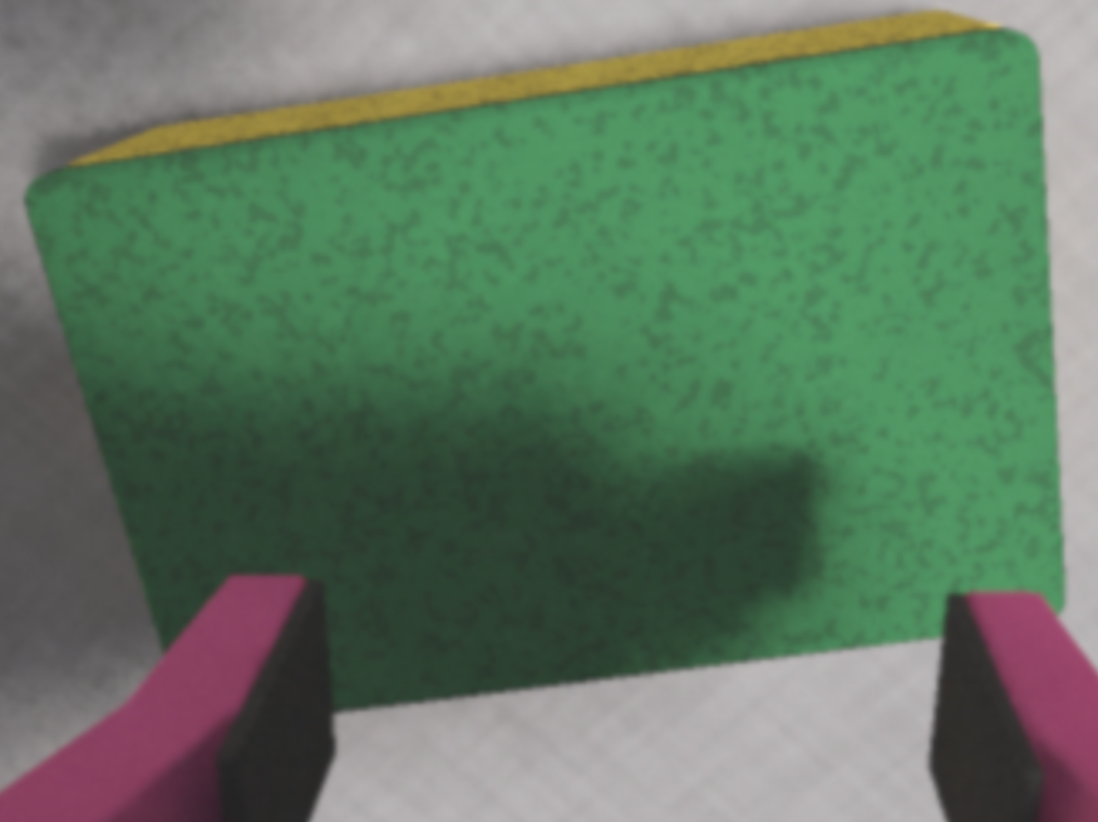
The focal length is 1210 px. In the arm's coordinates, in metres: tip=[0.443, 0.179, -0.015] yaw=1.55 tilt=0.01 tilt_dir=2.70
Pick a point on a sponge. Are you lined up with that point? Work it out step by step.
Sponge: pixel (587, 355)
Where the gripper would land: (636, 497)
Offset right in the picture ≈ -0.005 m
Offset up in the picture ≈ 0.018 m
Picture right, in the arm's axes = (cos(yaw), sin(yaw)) = (cos(1.55), sin(1.55)) = (0.021, 1.000)
Picture up, in the arm's axes = (-sin(yaw), cos(yaw)) = (-1.000, 0.021)
Move = offset right × picture right + offset up × picture up = -0.005 × (0.021, 1.000) + 0.018 × (-1.000, 0.021) = (-0.018, -0.005) m
Target = tip + move = (0.443, 0.179) + (-0.018, -0.005) = (0.425, 0.174) m
Length of the move = √((-0.018)² + (-0.005)²) = 0.019 m
Lined up (within 0.02 m)? 0.019 < 0.02, so yes
